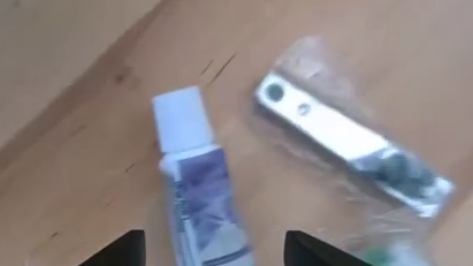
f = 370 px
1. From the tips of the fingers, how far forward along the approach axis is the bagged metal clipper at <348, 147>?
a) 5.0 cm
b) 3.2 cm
b
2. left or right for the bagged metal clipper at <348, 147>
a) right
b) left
a
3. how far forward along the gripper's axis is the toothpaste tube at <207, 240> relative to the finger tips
0.9 cm
